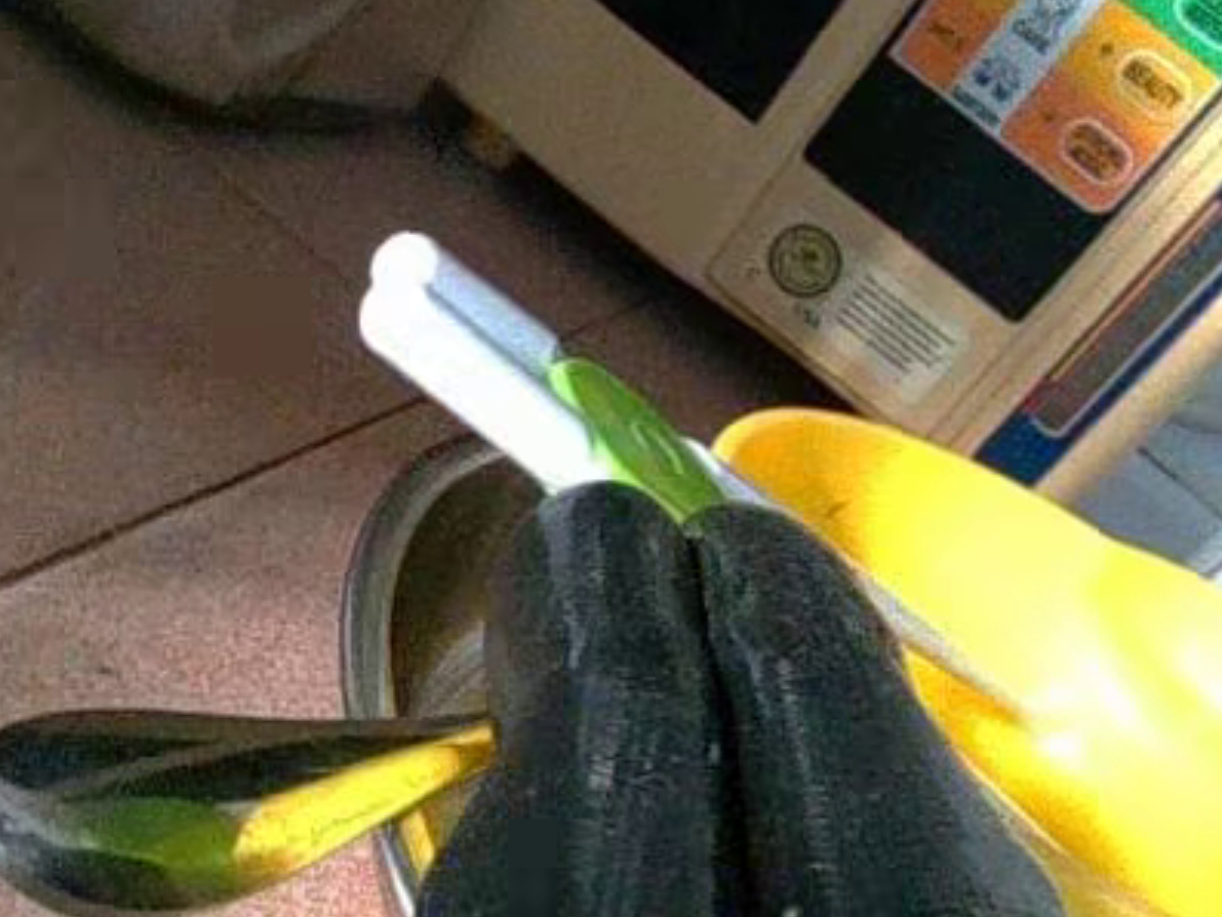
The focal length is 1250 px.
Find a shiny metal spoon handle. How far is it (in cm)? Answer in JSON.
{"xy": [118, 816], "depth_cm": 7.7}
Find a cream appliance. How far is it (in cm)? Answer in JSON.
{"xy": [992, 84], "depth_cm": 29.1}
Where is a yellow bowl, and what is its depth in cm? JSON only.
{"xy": [1198, 807], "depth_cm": 19.8}
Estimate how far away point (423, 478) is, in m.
0.17
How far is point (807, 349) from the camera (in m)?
0.33
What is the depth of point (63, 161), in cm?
22.6
